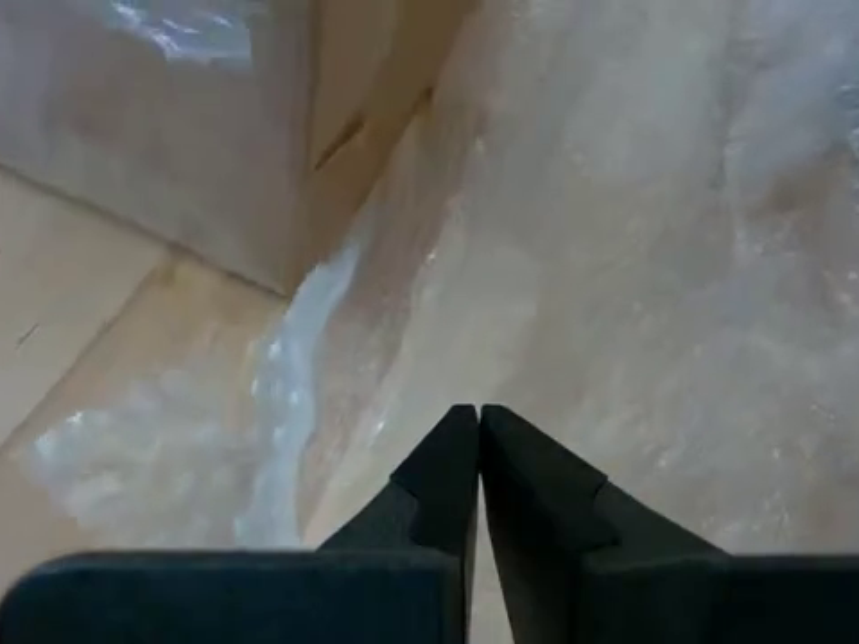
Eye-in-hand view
If we only count the gripper's forward direction, how far is the bubble wrap at x=515, y=381 from the fingertips (centimeters)? Answer in a sentence.
=> The forward distance from the fingertips along the gripper's axis to the bubble wrap at x=515, y=381 is 10.5 cm.
What's the left-right separation from the fingertips to the bubble wrap at x=515, y=381 (centimeters)? Answer in a sentence.
=> Taken left-right from the claw, the bubble wrap at x=515, y=381 is located 2.3 cm to the right.
